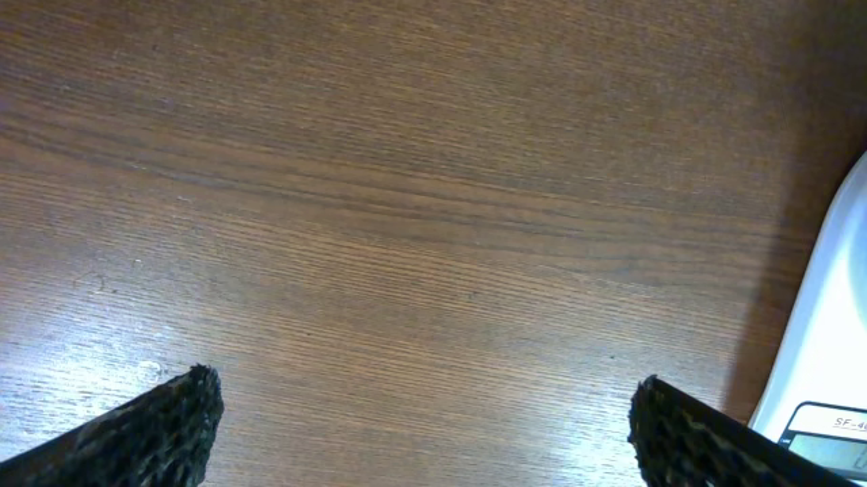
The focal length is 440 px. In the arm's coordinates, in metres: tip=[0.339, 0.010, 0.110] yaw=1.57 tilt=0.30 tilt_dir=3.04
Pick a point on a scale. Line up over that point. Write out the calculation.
Scale: pixel (810, 410)
Where the gripper would land: (424, 275)
Offset right in the image ≈ 0.189 m
Offset up in the image ≈ -0.064 m
Image right, in the arm's axes = (cos(yaw), sin(yaw)) = (cos(1.57), sin(1.57)) = (0.001, 1.000)
Image up, in the arm's axes = (-sin(yaw), cos(yaw)) = (-1.000, 0.001)
Move = offset right × image right + offset up × image up = 0.189 × (0.001, 1.000) + (-0.064) × (-1.000, 0.001) = (0.064, 0.189) m
New position = tip + move = (0.339, 0.010) + (0.064, 0.189) = (0.403, 0.199) m
Distance to move = √(0.064² + 0.189²) = 0.200 m
Lined up before the move (within 0.02 m)? 0.200 ≥ 0.02, so no
